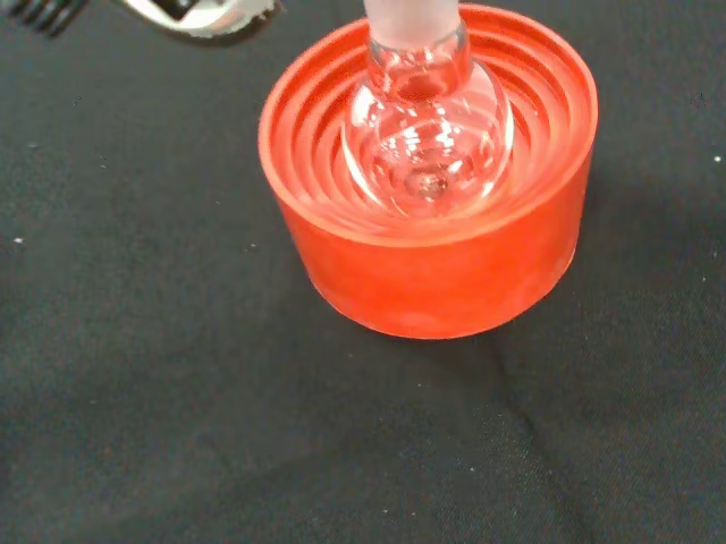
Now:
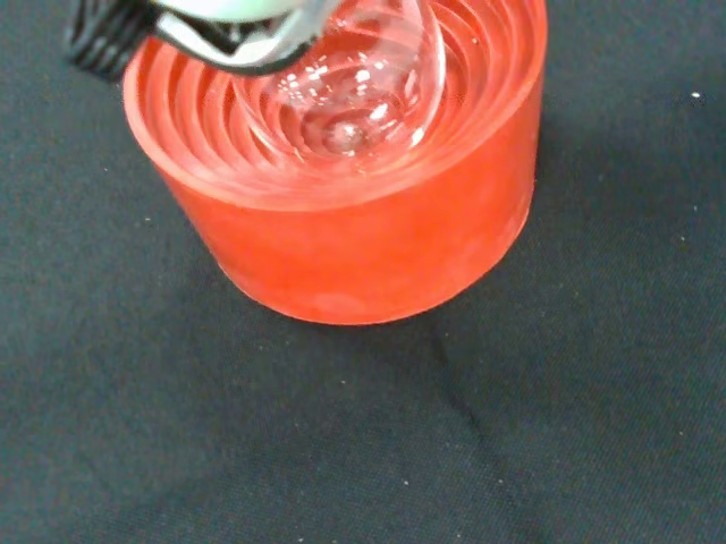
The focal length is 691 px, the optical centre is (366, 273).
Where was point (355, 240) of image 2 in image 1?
[441, 271]
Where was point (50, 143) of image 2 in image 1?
[169, 179]
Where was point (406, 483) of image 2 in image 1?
[472, 469]
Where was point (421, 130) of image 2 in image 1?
[491, 183]
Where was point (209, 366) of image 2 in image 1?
[307, 369]
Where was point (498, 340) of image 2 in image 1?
[548, 357]
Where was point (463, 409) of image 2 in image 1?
[519, 412]
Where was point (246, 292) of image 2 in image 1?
[338, 310]
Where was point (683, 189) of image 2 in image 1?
[705, 238]
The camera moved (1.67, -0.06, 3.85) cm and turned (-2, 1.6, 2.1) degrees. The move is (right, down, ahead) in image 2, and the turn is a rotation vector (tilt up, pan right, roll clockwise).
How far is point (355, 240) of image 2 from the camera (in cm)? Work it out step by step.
Match in image 1: (441, 271)
Lens distortion: small
Without the rotation = (441, 271) rotated by (2, -1.6, -2.1) degrees = (421, 245)
Parallax in x = 421 - 355 = 66 px
Pixels from centre = 421 - 366 = 55 px
Depth = (focal length · move right - pixels from centre · move ahead) / parallax = (691 · 1.67 - 55 · 3.85) / 66 = (1153.97 - 211.75) / 66 = 942.22 / 66 = 14.3 cm
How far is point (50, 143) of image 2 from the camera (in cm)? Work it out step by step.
Match in image 1: (169, 179)
Lens distortion: small
Without the rotation = (169, 179) rotated by (2, -1.6, -2.1) degrees = (143, 161)
Parallax in x = 143 - 50 = 93 px
Pixels from centre = 143 - 366 = -223 px
Depth = (focal length · move right - pixels from centre · move ahead) / parallax = (691 · 1.67 - (-223) · 3.85) / 93 = (1153.97 - (-858.55)) / 93 = 2012.52 / 93 = 21.6 cm
